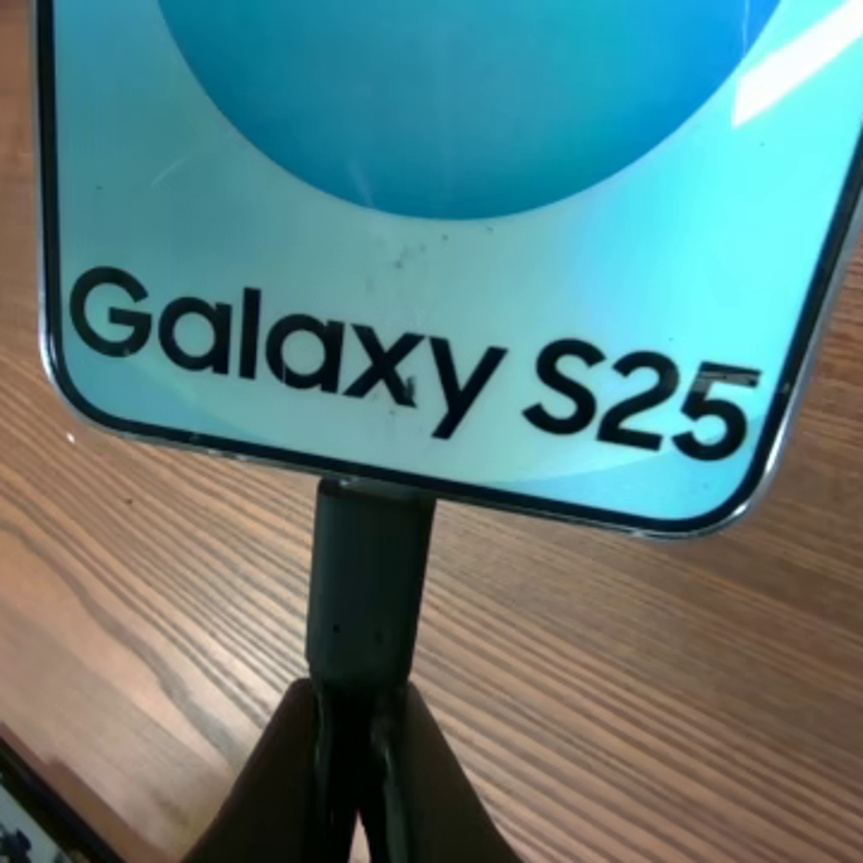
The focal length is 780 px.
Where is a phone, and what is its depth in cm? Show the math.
Position in the image: (449, 228)
Edges: (41, 268), (842, 268)
Size in pixels = 842 - 41 = 801 px
Actual size ≈ 6.2 cm
Depth = focal length × actual size / size in pixels = 780 × 6.2 / 801 = 6.0 cm
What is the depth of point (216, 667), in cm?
39.3
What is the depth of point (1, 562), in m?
0.504
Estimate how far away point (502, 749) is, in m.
0.307
